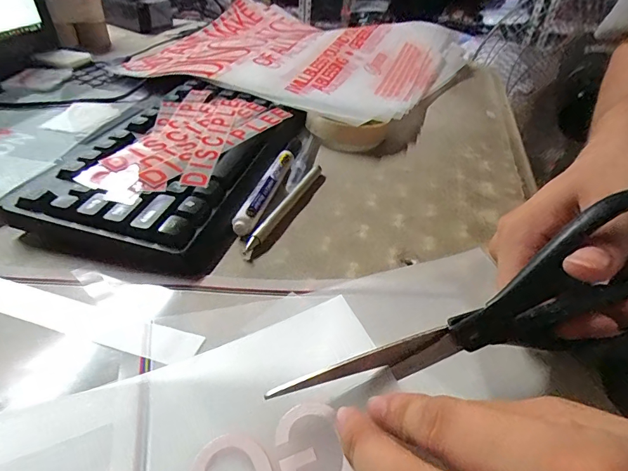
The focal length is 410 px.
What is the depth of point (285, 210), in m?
0.316
